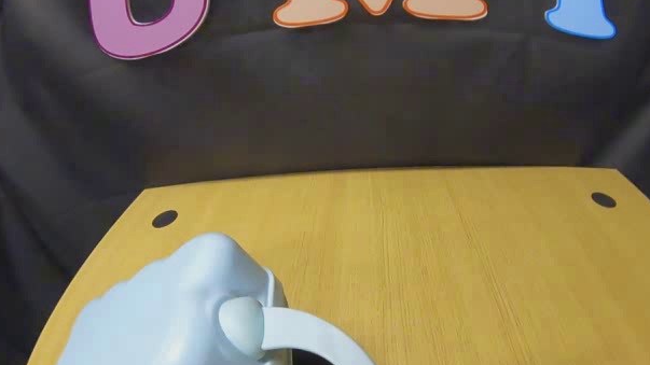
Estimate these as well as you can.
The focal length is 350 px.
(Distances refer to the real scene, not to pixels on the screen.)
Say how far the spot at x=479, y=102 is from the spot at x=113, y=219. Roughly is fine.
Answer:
Estimated: 34 inches.
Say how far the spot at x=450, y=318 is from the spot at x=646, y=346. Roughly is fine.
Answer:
Estimated: 10 inches.
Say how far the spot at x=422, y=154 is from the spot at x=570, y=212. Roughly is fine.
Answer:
Estimated: 12 inches.
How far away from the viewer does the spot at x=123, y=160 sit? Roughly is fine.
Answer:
That's 26 inches.
